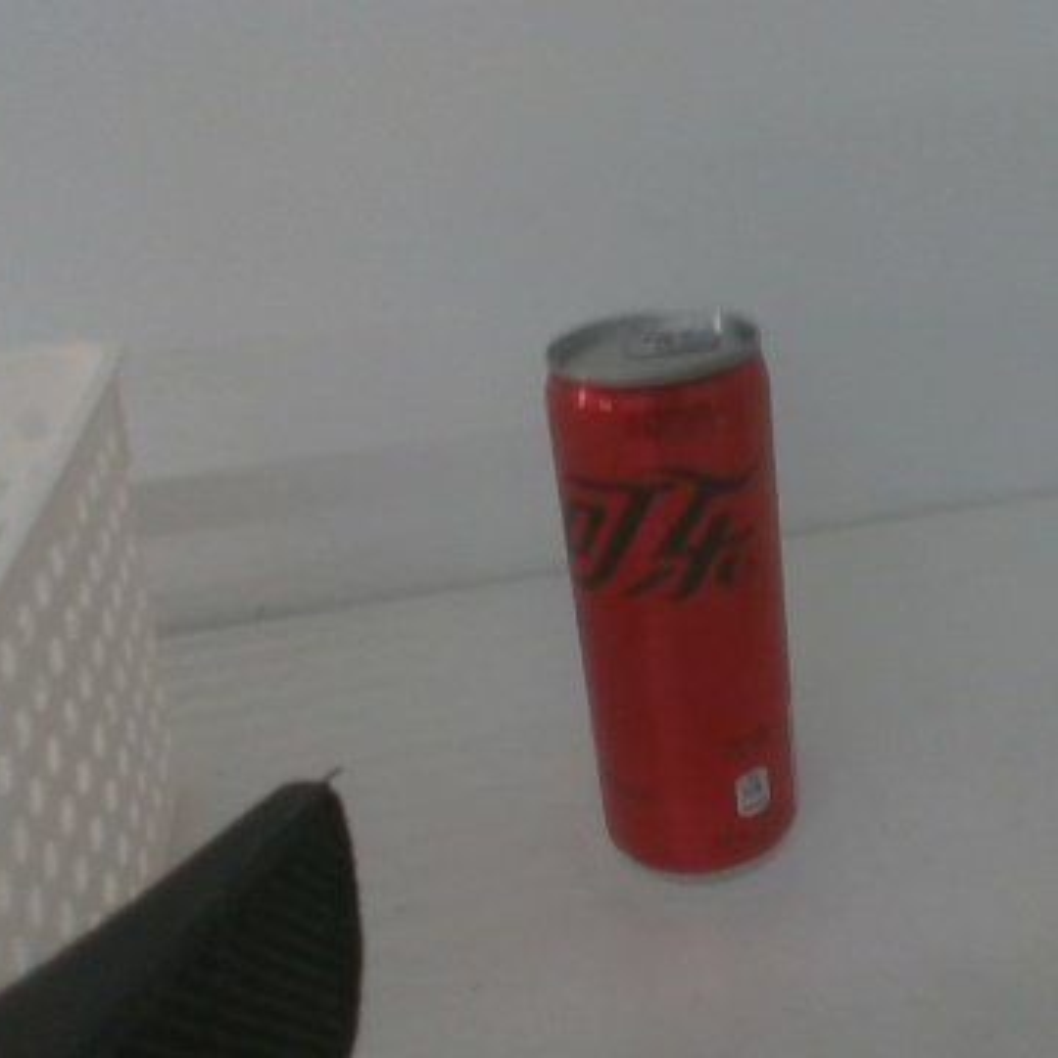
**Question:** Width of the can at (668, 589) please. Give it in centimeters. No need to be exact.
**Answer:** Approx. 5 centimeters.

**Question:** At what distance from the camera does the can at (668, 589) appear in centimeters? No need to be exact.
**Answer:** Approx. 32 centimeters.

**Question:** Please estimate the real-world length of the can at (668, 589), taking its longest visible dimension. Give it in centimeters. No need to be exact.
**Answer:** Approx. 15 centimeters.

